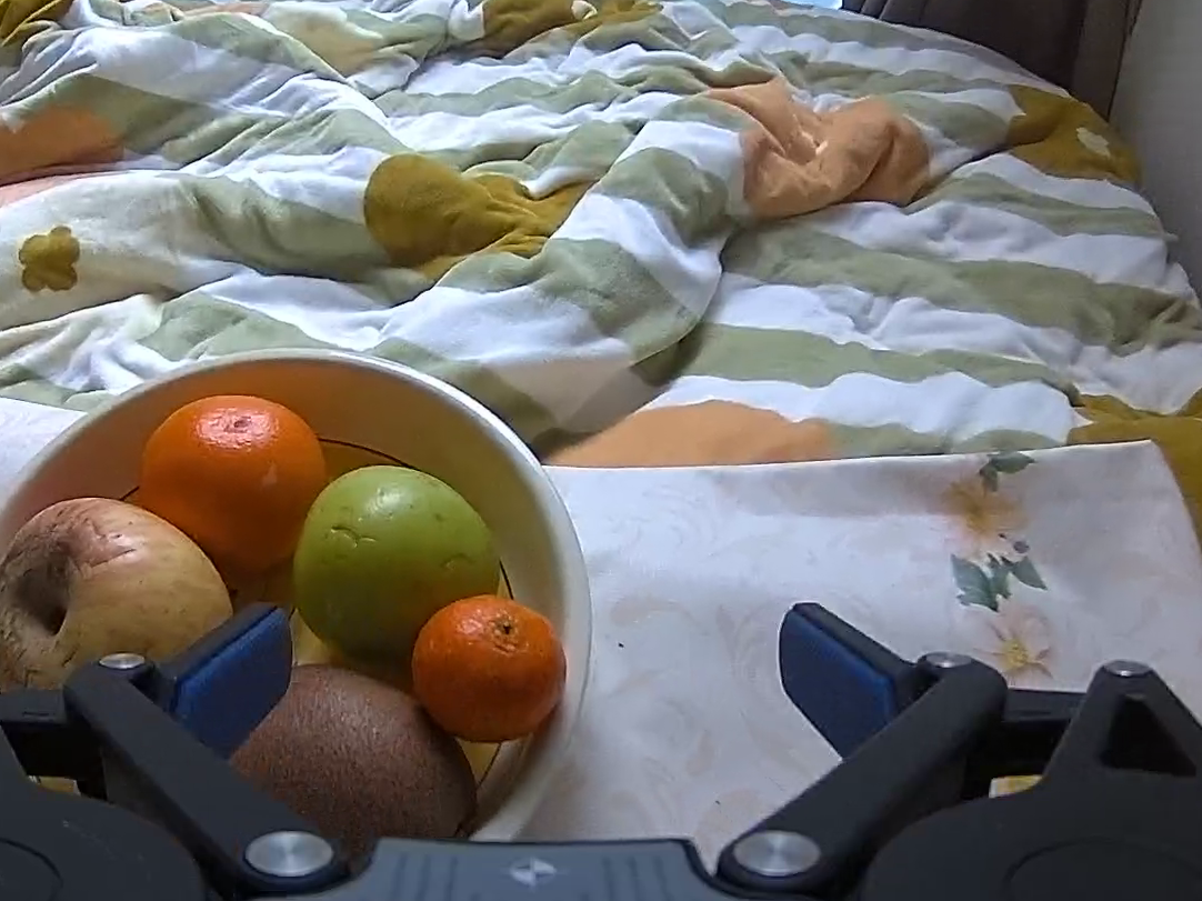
Prompt: If a caption for this image read 'the green apple near (x=397, y=563) is on the right, the wrinkled apple near (x=102, y=591) is on the left', would the caption contain an error?
A. no B. yes
Response: A. no

Prompt: If the picture were mirrored horizontally, on which side of the wrinkled apple near (x=102, y=591) would the green apple near (x=397, y=563) show up, right or left?
A. left B. right
Response: A. left

